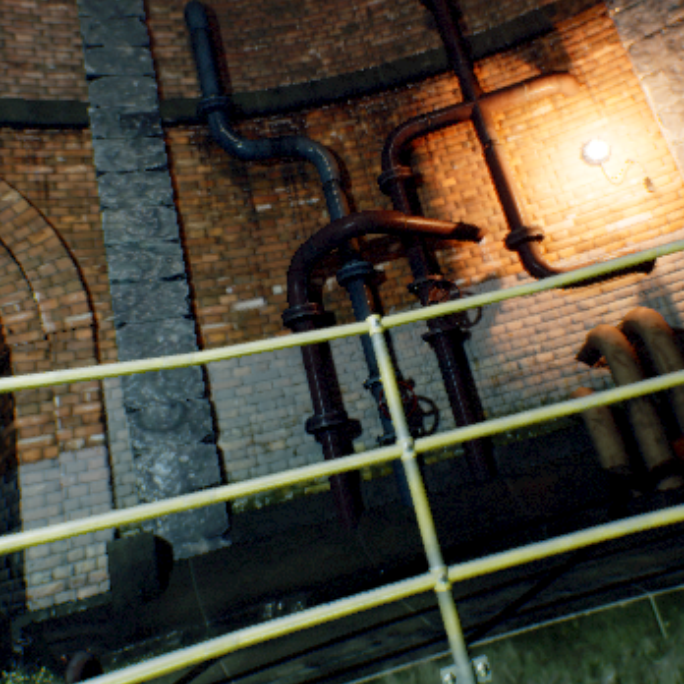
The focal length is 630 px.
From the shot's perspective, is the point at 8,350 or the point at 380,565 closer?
the point at 380,565

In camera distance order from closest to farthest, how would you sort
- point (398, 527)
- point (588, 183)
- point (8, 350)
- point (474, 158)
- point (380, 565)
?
1. point (380, 565)
2. point (398, 527)
3. point (8, 350)
4. point (588, 183)
5. point (474, 158)

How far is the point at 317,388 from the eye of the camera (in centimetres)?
563

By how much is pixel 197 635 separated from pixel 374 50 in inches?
235

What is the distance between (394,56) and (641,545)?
565 centimetres

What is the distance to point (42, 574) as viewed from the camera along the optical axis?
5150mm

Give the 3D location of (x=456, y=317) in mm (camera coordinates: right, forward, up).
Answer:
(1138, 6137, 275)

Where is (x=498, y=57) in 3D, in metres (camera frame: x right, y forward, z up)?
(1.72, 6.53, 3.13)

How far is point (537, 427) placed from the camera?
5815 mm

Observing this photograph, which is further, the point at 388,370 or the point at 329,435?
the point at 329,435

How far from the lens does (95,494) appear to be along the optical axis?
5294mm

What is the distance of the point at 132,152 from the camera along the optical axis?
6153mm

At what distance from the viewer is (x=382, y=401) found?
5549 mm

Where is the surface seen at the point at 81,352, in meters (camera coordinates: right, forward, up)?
(-2.24, 5.57, -0.06)

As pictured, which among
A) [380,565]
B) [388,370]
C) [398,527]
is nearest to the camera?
[388,370]

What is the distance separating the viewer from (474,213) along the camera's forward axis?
6.30 meters

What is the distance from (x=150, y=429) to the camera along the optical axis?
216 inches

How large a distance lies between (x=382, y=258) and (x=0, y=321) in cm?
351

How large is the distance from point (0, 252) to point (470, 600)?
4.91 meters

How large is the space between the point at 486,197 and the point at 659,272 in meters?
1.80

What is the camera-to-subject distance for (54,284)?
563 centimetres

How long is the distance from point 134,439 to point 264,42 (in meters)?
4.60

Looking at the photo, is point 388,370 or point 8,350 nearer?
point 388,370
